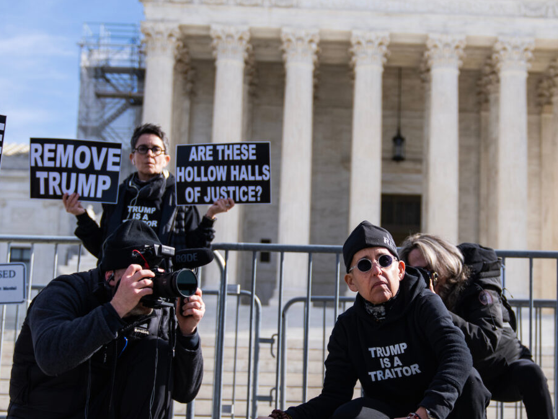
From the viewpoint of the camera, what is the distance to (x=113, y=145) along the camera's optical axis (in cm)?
689

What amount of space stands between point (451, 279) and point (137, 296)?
6.21 ft

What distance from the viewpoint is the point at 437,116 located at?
2653cm

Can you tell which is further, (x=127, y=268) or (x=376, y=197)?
(x=376, y=197)

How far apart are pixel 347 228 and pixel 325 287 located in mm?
2591

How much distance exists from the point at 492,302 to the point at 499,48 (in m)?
23.4

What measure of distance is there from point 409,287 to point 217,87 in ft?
76.7

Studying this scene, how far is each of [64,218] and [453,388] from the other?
100ft

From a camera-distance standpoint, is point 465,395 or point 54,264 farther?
point 54,264

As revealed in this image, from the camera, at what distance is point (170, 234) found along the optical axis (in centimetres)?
640

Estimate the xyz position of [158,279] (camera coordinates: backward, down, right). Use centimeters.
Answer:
(-406, 32, -55)

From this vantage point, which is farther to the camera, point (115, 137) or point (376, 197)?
point (115, 137)

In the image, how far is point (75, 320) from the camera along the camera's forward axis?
4201 mm

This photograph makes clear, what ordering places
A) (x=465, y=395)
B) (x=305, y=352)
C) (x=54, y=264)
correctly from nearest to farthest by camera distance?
(x=465, y=395) < (x=305, y=352) < (x=54, y=264)

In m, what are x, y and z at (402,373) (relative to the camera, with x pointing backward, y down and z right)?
(-4.27, 0.81, 0.61)

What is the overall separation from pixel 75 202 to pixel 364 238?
3088 millimetres

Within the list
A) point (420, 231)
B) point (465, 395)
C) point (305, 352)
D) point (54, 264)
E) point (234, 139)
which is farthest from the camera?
point (420, 231)

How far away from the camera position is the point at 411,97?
105ft

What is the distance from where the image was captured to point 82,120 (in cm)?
3582

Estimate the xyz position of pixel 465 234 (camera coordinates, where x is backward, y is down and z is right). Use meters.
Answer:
(-31.34, 0.89, 6.74)

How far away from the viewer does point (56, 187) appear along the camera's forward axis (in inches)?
272

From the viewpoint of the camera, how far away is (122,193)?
639 centimetres

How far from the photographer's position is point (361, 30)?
27.4 m
